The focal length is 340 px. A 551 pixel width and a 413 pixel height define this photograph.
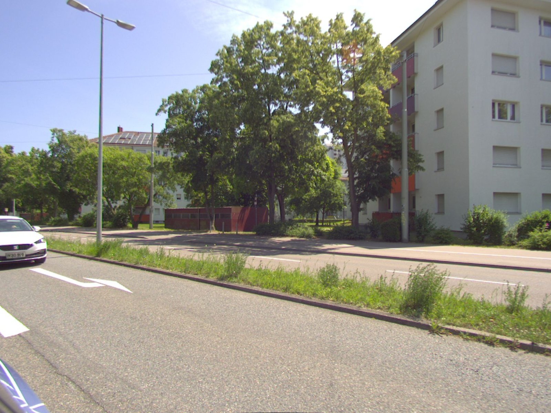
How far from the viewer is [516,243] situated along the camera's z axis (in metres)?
14.9

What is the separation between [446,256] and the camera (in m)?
12.5

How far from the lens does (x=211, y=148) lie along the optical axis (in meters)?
30.6

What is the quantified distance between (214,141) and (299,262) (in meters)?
19.2

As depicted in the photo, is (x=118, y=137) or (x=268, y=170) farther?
(x=118, y=137)

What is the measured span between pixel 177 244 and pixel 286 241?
21.3 ft

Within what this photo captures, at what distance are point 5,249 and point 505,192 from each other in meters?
23.6

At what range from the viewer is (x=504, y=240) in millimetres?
15155

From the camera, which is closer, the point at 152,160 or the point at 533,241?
the point at 533,241

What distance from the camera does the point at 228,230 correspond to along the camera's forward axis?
31.1 m

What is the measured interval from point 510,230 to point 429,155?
28.5ft

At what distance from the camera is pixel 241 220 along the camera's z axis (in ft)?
104

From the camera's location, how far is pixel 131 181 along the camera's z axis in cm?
3533

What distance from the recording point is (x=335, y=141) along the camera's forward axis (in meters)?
22.1

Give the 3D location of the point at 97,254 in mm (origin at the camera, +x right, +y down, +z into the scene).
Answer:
(-5774, 1530, 11311)

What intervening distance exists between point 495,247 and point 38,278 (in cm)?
1640

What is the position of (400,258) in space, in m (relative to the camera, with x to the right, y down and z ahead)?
(4.47, 1.79, 12.17)

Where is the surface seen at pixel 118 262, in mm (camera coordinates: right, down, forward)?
(-4573, 1596, 10118)

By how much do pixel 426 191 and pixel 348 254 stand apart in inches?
471

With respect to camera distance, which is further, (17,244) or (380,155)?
(380,155)

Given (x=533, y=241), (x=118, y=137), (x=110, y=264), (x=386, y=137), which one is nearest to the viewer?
(x=110, y=264)

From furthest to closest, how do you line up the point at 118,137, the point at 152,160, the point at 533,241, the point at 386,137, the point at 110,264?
the point at 118,137 > the point at 152,160 > the point at 386,137 > the point at 533,241 > the point at 110,264

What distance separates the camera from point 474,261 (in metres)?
11.0
